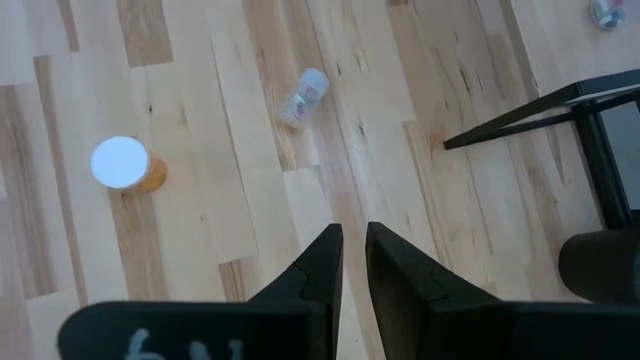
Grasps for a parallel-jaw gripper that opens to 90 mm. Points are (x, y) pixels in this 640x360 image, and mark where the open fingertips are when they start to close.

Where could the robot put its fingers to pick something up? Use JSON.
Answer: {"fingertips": [[289, 80], [332, 97]]}

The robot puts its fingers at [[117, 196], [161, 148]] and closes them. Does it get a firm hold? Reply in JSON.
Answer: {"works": true}

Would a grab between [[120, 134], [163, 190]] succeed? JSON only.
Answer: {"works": true}

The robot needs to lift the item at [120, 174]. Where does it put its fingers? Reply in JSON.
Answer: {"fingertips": [[117, 200], [150, 136]]}

